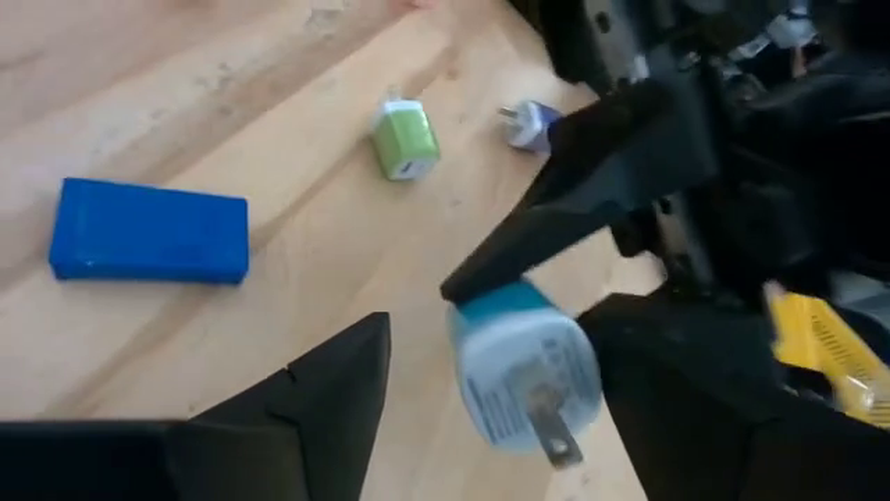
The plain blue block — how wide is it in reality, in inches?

1.4 inches

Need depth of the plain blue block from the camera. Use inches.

6.4 inches

